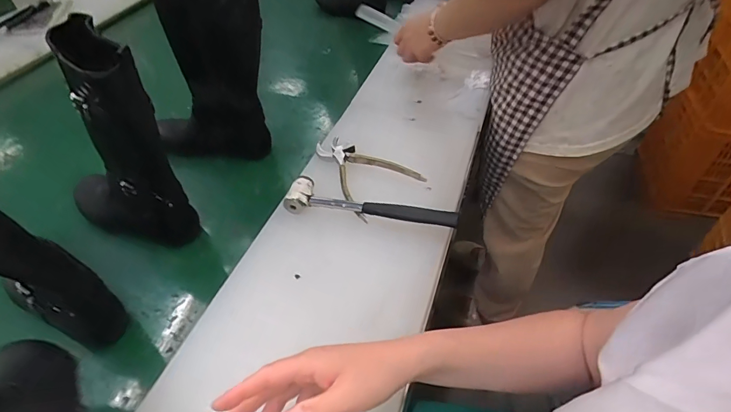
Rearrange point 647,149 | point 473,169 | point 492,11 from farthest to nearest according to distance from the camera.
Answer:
point 647,149 > point 473,169 > point 492,11

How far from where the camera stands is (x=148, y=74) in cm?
69.2

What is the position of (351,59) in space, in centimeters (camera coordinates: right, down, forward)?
(-3.3, -35.4, 101.0)

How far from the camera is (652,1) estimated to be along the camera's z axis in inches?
21.02

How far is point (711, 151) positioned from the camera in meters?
1.363

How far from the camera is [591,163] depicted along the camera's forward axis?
0.723 m

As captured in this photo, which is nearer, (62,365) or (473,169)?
(62,365)

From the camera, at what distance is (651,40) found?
57.7 cm

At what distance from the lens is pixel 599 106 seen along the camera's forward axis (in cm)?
63.0

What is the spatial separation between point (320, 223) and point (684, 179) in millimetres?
1493

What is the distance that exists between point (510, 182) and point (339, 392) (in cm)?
57.3

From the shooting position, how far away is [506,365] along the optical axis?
1.272 ft

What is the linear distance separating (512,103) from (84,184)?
69.0 centimetres

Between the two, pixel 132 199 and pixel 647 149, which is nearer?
pixel 132 199

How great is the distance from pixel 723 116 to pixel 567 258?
26.77 inches

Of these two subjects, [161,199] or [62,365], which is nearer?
[62,365]

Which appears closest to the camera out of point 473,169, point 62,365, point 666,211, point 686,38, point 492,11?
point 62,365

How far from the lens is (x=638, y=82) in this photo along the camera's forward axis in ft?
2.018

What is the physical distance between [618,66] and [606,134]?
0.353 feet

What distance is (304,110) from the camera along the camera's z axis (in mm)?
847

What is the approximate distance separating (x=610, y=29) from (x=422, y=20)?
321 millimetres

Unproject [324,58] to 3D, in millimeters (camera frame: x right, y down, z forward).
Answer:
(-101, -367, 1044)

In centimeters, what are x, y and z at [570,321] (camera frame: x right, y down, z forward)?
(20.4, 11.5, 41.7)
